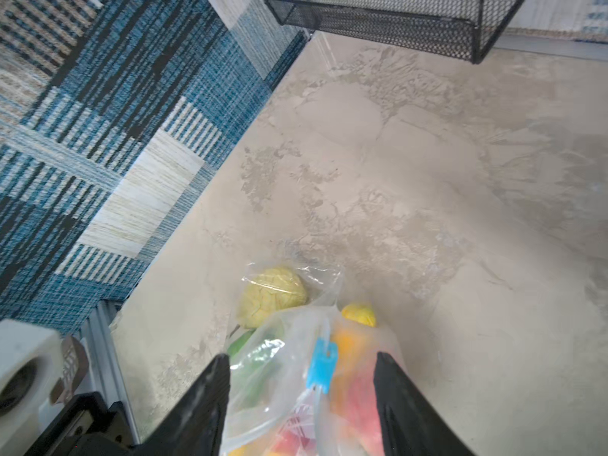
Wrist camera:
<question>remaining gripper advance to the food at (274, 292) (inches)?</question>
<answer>7.9 in</answer>
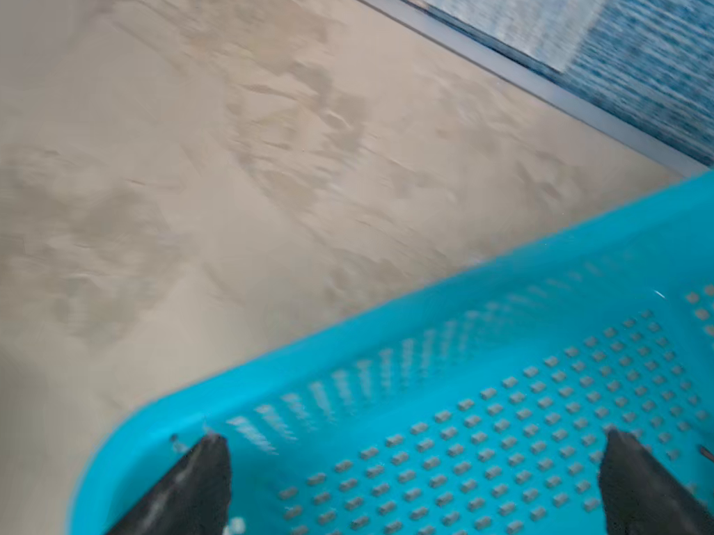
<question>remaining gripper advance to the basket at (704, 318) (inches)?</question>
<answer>6.7 in</answer>
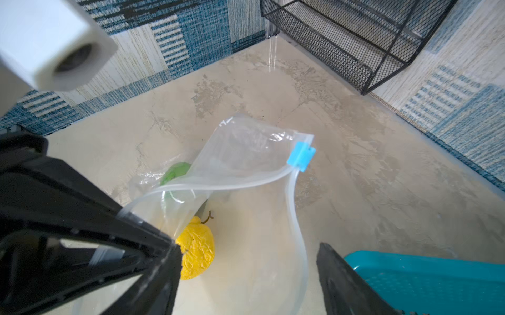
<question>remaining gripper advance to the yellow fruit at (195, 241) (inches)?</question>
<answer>3.3 in</answer>
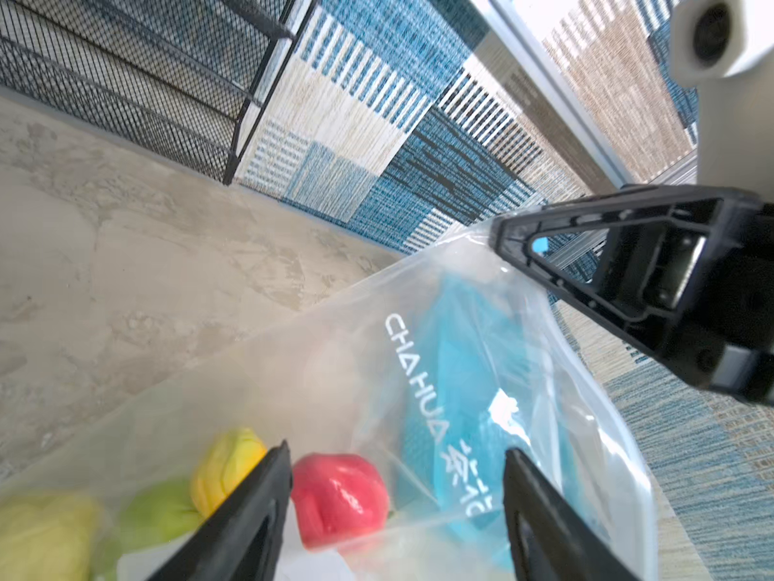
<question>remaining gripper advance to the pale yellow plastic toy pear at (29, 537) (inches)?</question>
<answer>2.0 in</answer>
